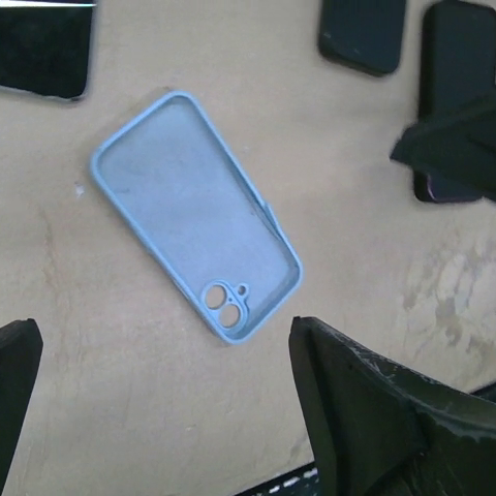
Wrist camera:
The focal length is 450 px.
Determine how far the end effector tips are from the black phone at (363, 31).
26.2 centimetres
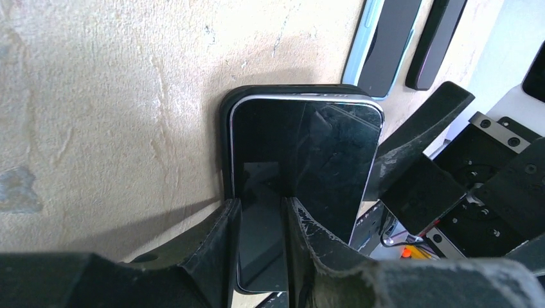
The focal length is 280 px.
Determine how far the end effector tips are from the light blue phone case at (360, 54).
12.1 centimetres
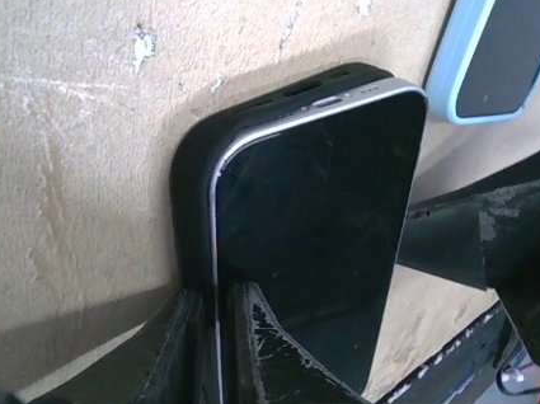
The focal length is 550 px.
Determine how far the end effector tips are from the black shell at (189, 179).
3.8 centimetres
